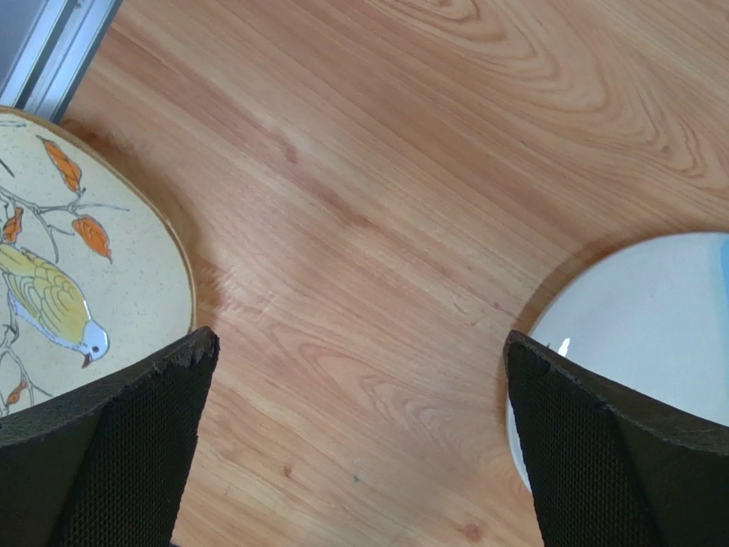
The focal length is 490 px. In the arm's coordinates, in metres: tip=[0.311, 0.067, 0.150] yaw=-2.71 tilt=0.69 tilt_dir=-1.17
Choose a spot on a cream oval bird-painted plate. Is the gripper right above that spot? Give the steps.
Cream oval bird-painted plate: at (32, 293)
Spot straight below the gripper: (355, 266)
Gap right in the image ~ -0.184 m
Gap up in the image ~ -0.014 m
Image right, in the arm's axes = (cos(yaw), sin(yaw)) = (cos(-2.71), sin(-2.71)) = (-0.908, -0.418)
Image up, in the arm's axes = (-sin(yaw), cos(yaw)) = (0.418, -0.908)
Move = gap right * image right + gap up * image up = -0.184 * (-0.908, -0.418) + (-0.014) * (0.418, -0.908) = (0.161, 0.090) m
Target = tip + move = (0.311, 0.067) + (0.161, 0.090) = (0.472, 0.157) m
Distance to move = sqrt(0.161**2 + 0.090**2) = 0.184 m
Lined up (within 0.02 m)? 0.184 >= 0.02, so no
